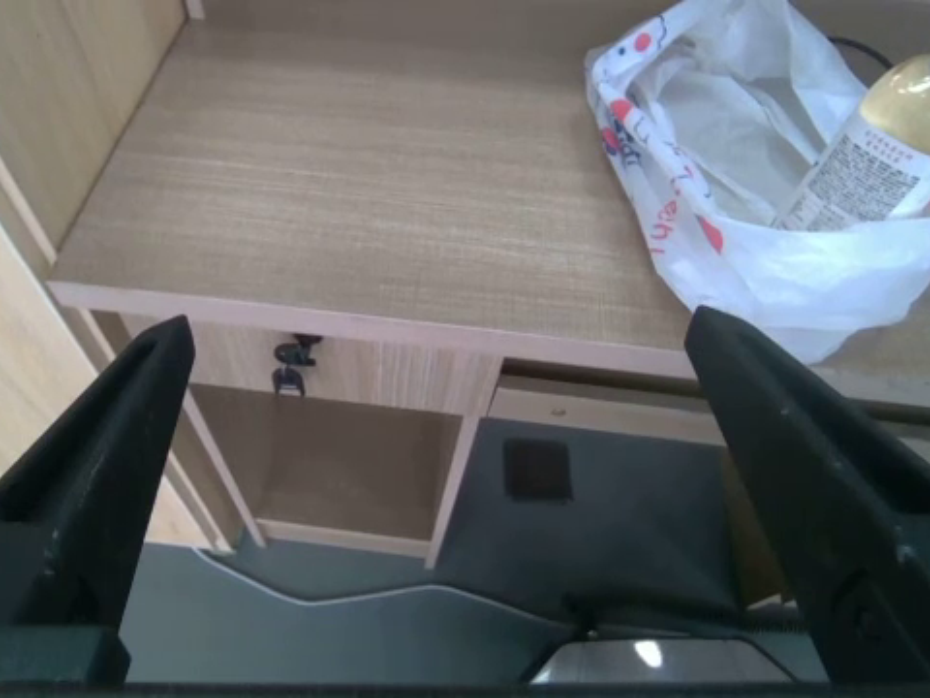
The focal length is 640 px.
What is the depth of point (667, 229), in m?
0.400
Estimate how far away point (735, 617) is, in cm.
98.7
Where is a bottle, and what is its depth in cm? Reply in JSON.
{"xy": [923, 125], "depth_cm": 33.0}
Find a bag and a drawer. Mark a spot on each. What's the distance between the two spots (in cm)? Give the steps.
Bag: at (723, 86), depth ≈ 52.9 cm
Drawer: at (384, 375), depth ≈ 49.5 cm
Gap across the image ≈ 37.0 cm
Depth gap = 52.9 - 49.5 = 3.4 cm
Straight-line distance = √(gap across the image² + depth gap²) = √(37.0² + 3.4²) = 37.2 cm
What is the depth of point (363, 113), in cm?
52.4
